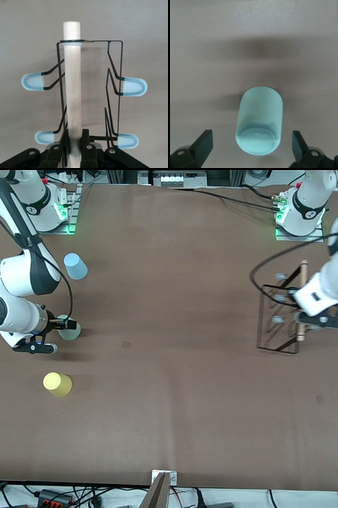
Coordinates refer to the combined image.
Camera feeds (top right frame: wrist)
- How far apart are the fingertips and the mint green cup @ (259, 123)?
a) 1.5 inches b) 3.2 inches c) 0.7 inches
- c
